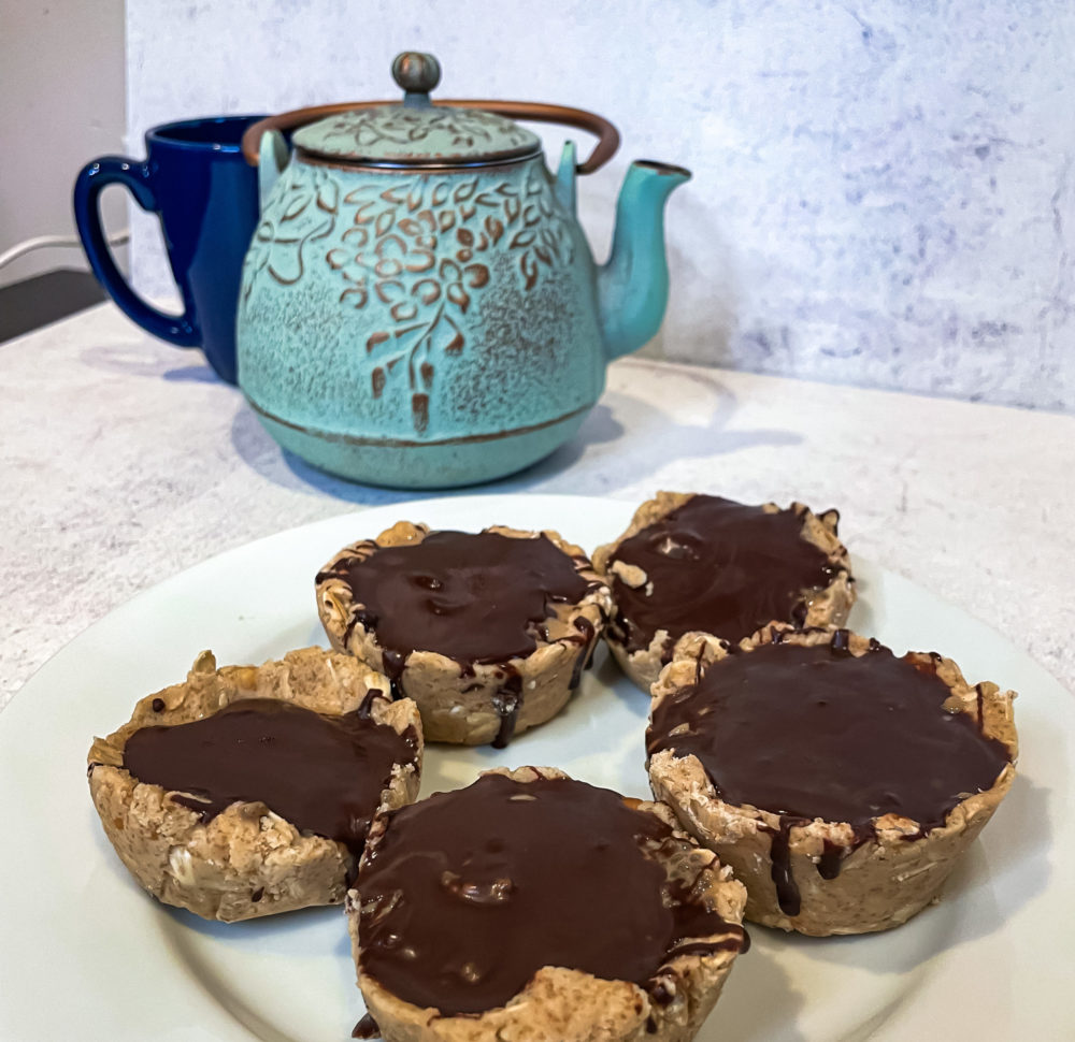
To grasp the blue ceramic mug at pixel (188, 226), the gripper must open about 6.8 centimetres.
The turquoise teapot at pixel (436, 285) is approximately 16.0 centimetres in width.
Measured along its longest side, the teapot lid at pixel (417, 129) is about 8.0 centimetres.
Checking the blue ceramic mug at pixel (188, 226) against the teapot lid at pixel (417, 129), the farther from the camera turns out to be the blue ceramic mug.
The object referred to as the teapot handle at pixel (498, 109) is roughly 13.0 centimetres long.
